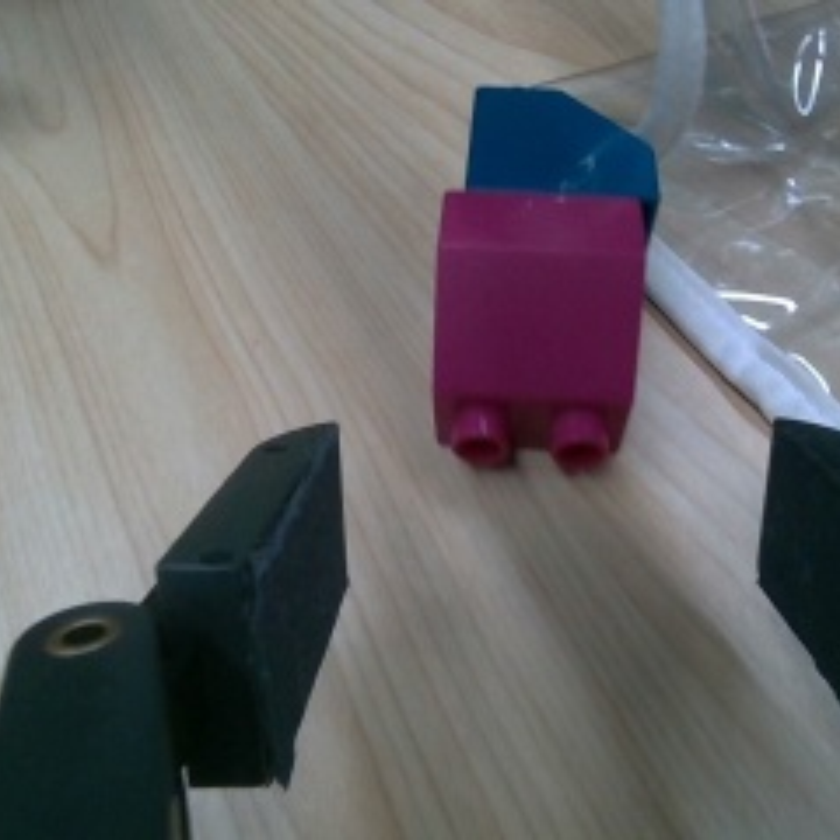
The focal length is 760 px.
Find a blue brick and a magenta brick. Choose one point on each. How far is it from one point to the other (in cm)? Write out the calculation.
Blue brick: at (558, 159), depth ~ 12.7 cm
Magenta brick: at (540, 316), depth ~ 12.1 cm
Difference across the image ~ 2.7 cm
Depth difference = 12.7 - 12.1 = 0.6 cm
Straight-line distance = sqrt(difference across the image**2 + depth difference**2) = sqrt(2.7**2 + 0.6**2) = 2.8 cm
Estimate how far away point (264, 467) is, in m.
0.082
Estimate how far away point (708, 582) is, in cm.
11.8
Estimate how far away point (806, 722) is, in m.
0.107
